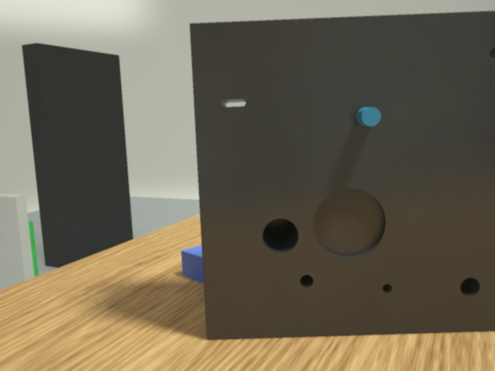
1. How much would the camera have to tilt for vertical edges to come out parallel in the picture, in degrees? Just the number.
8
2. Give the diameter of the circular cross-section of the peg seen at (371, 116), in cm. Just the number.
1
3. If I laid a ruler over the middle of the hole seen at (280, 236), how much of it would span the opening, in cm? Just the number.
2
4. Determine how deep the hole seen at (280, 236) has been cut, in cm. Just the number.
4
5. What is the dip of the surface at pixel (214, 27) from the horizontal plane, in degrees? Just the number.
90
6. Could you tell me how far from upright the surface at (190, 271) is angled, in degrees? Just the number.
0
